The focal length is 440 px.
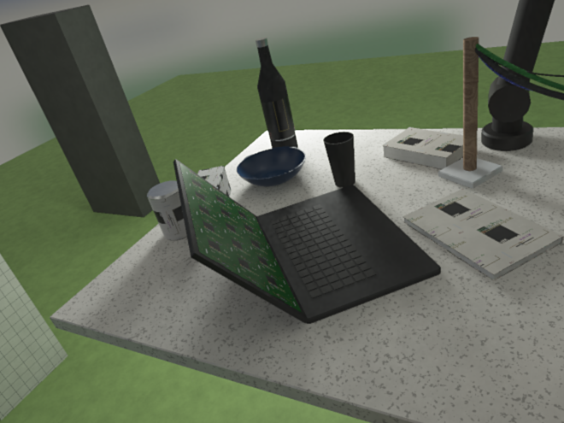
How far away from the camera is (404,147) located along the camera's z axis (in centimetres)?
103.5

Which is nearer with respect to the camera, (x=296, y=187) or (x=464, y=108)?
(x=464, y=108)

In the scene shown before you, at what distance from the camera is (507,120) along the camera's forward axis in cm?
95.2

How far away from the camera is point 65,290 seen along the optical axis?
246.5 centimetres

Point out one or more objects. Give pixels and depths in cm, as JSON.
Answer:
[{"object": "bowl", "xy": [272, 166], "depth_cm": 115.4}, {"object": "book", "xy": [425, 148], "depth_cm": 100.9}, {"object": "laptop", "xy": [302, 248], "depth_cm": 80.9}, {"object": "cup", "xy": [341, 157], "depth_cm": 95.0}]

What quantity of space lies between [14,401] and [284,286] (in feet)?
5.492

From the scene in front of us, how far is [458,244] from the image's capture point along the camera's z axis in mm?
724

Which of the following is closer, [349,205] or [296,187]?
[349,205]

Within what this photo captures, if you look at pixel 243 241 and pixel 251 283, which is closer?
pixel 251 283

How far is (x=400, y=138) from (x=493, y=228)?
410 millimetres

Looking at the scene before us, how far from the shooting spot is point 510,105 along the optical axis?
0.934 metres

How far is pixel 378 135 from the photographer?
120.7cm

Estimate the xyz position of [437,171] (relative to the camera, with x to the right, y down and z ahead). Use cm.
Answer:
(34.4, -8.9, 97.1)

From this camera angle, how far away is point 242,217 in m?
0.849

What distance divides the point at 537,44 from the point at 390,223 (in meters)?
0.478

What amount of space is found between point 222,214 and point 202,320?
0.590 feet

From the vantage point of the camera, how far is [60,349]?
1966 mm

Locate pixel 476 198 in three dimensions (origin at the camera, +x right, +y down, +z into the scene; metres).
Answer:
(0.368, -0.024, 0.826)
